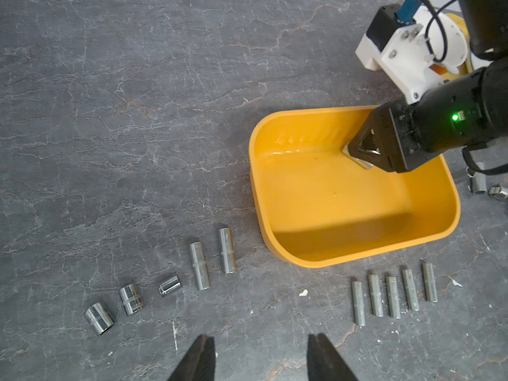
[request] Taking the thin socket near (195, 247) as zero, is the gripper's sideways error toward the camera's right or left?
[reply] Right
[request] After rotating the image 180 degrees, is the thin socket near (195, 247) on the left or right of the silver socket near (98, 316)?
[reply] Left
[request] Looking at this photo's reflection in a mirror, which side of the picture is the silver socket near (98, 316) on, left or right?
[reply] Right
